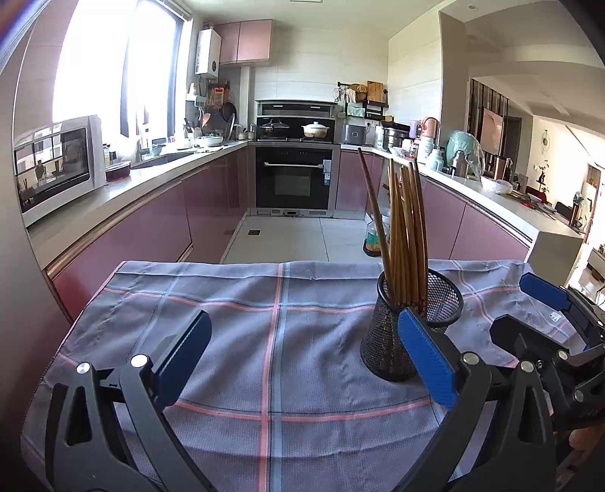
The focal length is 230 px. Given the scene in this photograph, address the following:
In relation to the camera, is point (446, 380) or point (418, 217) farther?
point (418, 217)

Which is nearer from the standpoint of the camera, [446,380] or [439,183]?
[446,380]

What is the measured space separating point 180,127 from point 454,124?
2.407 metres

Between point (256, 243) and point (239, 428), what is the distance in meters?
1.845

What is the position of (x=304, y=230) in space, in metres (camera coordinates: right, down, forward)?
(0.002, -0.132, 2.214)

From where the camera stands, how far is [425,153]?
1.515m

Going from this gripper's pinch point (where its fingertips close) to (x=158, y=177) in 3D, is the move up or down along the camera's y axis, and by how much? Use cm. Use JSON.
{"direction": "up", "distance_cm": 27.2}

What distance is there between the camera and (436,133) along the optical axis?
1.439 metres

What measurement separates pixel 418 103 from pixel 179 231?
2.157m

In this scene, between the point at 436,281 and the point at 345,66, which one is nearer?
the point at 436,281

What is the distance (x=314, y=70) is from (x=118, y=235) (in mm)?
2722

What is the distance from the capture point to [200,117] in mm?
1885

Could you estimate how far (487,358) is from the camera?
0.209 m

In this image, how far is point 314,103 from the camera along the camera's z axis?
2327 millimetres

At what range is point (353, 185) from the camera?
2.338m

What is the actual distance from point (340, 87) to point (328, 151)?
954mm

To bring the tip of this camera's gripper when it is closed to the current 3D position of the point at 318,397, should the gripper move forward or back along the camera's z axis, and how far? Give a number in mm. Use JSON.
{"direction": "forward", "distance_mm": 61}

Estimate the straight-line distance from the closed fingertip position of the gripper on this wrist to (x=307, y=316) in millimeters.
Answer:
167

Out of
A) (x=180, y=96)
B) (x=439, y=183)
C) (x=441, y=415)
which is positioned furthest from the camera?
(x=180, y=96)

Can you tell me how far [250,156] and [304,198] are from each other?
71.6 centimetres

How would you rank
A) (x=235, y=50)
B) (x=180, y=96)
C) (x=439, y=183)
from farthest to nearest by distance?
1. (x=235, y=50)
2. (x=180, y=96)
3. (x=439, y=183)

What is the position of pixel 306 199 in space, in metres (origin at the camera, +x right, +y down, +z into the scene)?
(0.022, -0.472, 2.421)

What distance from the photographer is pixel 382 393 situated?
0.634 ft

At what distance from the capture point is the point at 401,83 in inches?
75.38

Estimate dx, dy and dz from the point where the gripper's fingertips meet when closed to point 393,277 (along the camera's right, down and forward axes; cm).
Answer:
(8.8, -0.2, 8.7)

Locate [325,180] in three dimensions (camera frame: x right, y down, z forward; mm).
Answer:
(214, -654, 2309)

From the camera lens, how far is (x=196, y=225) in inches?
42.63
